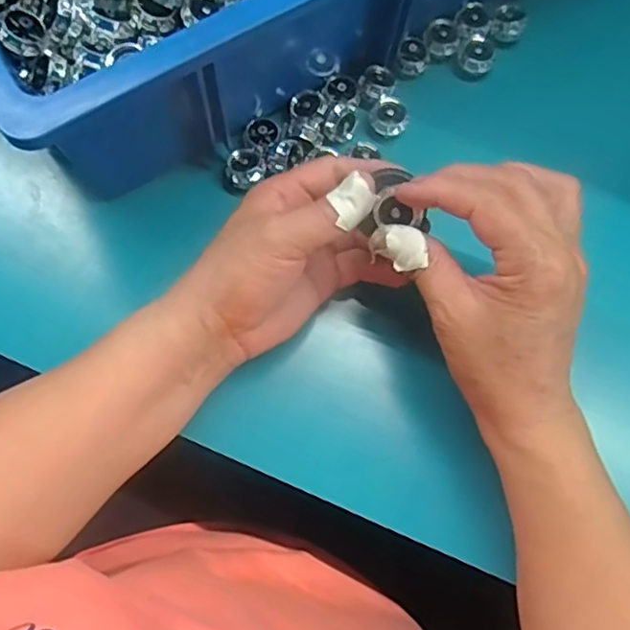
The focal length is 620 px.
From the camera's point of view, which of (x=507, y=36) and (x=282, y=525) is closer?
(x=507, y=36)

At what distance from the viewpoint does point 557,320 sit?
27.2 cm

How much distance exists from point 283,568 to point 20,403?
7.90 inches

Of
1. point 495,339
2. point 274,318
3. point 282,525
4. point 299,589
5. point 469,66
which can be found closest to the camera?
point 495,339

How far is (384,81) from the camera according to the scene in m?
0.402

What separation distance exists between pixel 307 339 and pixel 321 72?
0.575ft

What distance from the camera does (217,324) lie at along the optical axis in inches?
11.77

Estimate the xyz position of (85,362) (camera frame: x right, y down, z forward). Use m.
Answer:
(-0.112, 0.023, 0.305)

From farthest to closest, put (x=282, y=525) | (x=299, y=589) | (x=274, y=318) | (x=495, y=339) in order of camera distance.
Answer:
(x=282, y=525)
(x=299, y=589)
(x=274, y=318)
(x=495, y=339)

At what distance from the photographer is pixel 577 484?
10.90 inches

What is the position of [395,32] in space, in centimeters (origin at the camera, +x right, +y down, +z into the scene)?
(4.9, -17.3, 37.7)

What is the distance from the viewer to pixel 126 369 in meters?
0.298

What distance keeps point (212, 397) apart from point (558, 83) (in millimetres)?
320

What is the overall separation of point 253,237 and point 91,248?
0.457 ft

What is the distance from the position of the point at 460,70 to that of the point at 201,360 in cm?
27.1

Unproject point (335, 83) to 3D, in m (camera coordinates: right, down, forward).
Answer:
(0.013, -0.149, 0.398)

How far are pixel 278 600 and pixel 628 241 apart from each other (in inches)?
13.76

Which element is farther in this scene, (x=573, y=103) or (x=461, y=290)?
(x=573, y=103)

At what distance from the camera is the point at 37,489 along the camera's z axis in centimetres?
28.5

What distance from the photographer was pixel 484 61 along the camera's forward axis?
41.3cm

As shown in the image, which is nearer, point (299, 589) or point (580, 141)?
point (299, 589)

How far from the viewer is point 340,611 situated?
14.27 inches

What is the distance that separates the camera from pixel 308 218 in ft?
0.979
